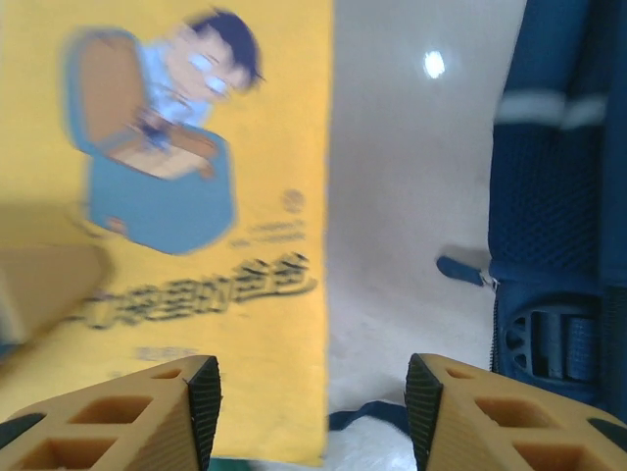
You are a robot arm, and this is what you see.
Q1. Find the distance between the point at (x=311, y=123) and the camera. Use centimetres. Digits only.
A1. 16.5

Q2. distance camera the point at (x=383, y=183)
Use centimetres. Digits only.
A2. 25.7

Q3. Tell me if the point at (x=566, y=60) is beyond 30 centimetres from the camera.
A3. no

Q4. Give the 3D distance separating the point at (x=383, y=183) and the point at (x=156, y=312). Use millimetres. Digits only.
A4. 162

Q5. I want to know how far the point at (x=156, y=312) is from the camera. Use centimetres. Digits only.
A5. 16.4

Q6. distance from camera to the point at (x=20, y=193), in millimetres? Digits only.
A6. 165

